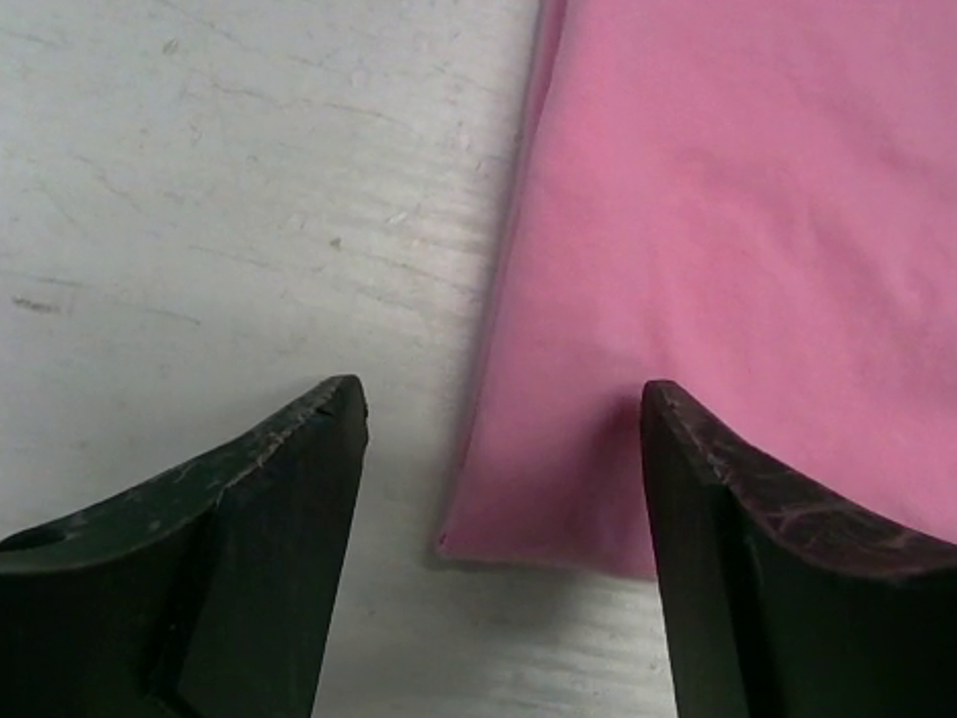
Horizontally, the pink cloth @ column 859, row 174 is offset from the gripper to the right.
The along-axis distance from the fingertips to the pink cloth works out to 0.055 m.
